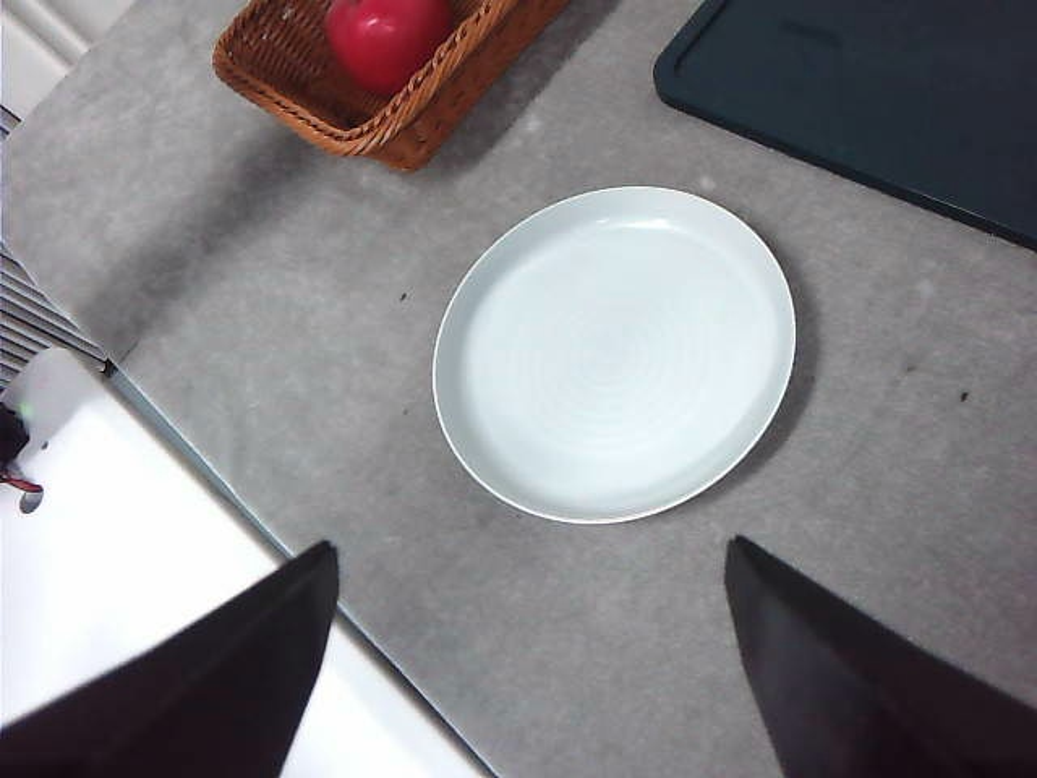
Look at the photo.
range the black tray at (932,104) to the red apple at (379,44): 317 mm
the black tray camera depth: 371 mm
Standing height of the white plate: 15 mm
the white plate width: 185 mm
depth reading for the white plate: 379 mm
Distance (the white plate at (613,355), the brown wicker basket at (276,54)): 347 mm
